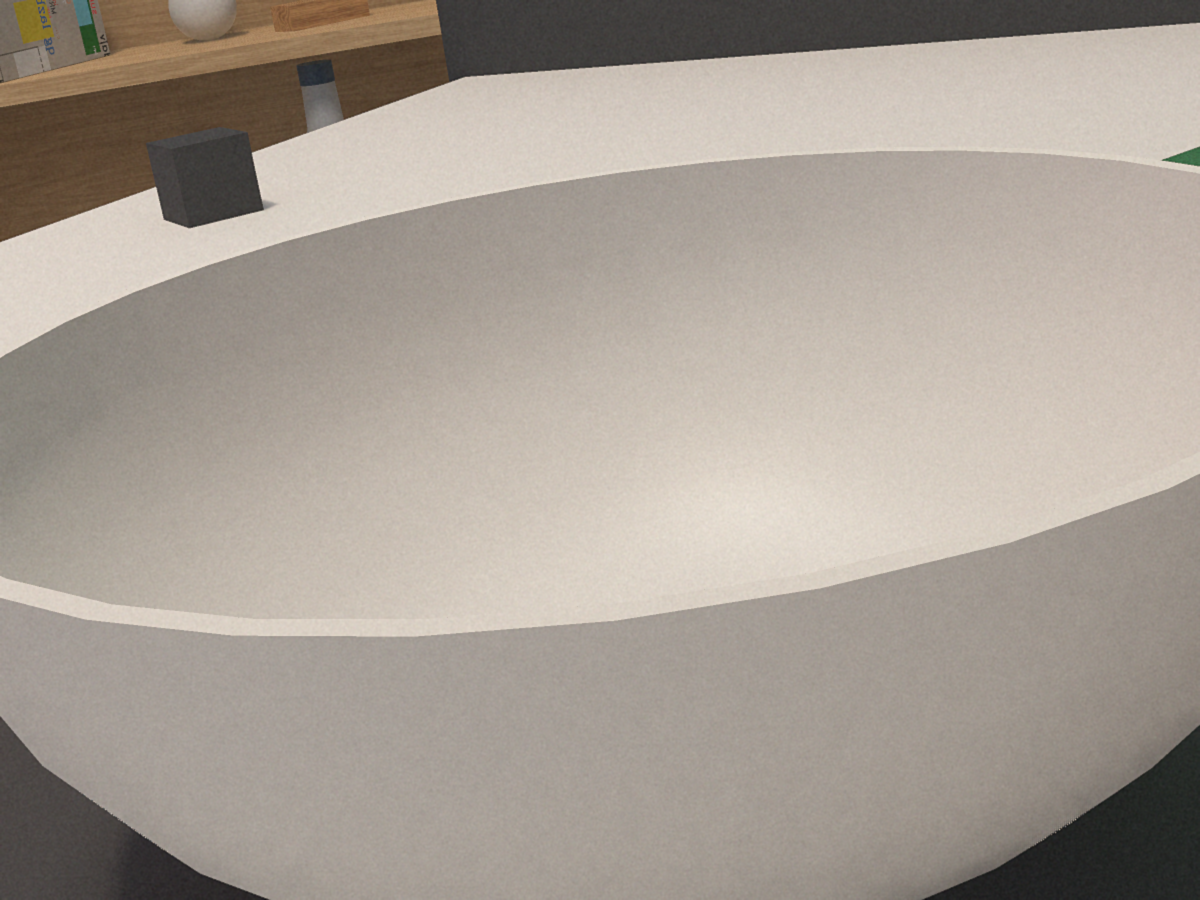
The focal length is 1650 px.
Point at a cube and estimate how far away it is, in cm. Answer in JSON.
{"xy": [205, 176], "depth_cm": 66.7}
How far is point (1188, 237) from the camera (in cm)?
24.0
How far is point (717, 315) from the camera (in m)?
0.298
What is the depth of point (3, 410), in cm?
23.0
